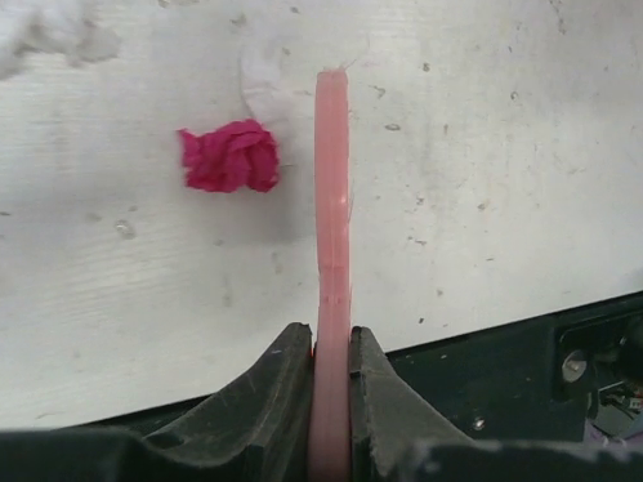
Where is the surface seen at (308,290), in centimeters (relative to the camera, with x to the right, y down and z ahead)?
(-0.8, 3.2, 36.0)

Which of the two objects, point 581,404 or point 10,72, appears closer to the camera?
point 10,72

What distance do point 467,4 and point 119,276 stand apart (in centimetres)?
27.6

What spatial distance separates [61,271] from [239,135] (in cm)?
11.7

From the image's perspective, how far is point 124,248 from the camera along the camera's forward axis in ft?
1.01

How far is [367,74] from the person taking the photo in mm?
348

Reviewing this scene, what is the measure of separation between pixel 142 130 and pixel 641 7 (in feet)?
1.28

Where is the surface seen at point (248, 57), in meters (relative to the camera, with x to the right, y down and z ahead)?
(-0.040, -0.101, 0.315)

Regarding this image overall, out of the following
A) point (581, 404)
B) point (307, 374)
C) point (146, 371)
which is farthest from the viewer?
point (581, 404)

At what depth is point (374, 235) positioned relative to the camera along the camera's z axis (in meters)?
0.37

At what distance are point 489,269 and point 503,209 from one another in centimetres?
4.7

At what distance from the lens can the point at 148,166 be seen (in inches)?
12.01

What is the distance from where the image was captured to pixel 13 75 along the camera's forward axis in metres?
0.27

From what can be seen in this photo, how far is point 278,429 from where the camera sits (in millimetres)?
77

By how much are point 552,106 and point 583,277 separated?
0.15m

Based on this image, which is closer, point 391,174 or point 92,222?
point 92,222

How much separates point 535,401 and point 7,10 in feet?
1.51

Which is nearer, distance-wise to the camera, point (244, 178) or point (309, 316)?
point (244, 178)

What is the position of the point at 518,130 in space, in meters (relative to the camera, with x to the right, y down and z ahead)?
(0.145, -0.081, 0.407)

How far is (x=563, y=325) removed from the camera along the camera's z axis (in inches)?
18.46

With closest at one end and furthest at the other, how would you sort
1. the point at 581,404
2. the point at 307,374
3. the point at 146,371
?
the point at 307,374 < the point at 146,371 < the point at 581,404

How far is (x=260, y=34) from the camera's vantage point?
1.039 ft

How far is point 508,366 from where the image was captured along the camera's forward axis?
1.480 ft
